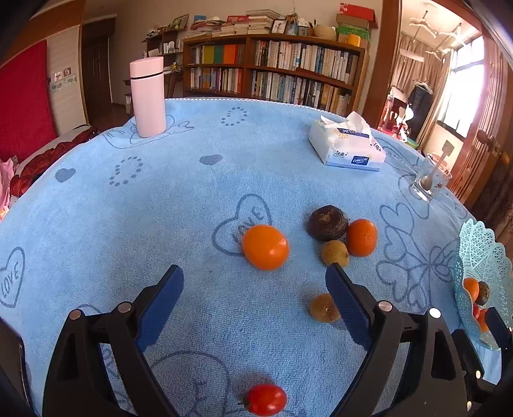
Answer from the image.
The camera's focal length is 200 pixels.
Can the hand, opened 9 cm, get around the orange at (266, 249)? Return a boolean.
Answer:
true
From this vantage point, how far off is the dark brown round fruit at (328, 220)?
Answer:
around 19.1 cm
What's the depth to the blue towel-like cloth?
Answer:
around 19.6 cm
